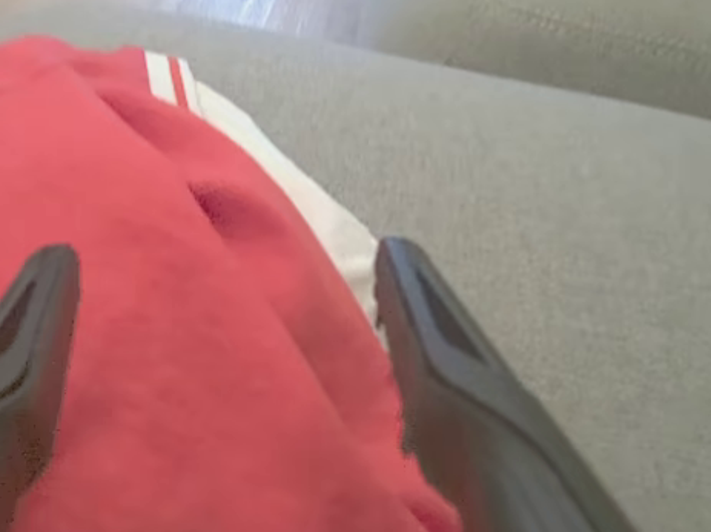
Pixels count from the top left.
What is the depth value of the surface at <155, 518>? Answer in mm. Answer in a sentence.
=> I'd estimate 105 mm.
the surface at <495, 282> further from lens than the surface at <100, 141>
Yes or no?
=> Yes
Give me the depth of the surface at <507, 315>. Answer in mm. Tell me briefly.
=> Maybe 223 mm.
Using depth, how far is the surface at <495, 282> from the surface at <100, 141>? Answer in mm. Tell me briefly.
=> Looks like 133 mm.
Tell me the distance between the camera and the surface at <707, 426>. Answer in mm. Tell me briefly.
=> Roughly 208 mm from the viewpoint.
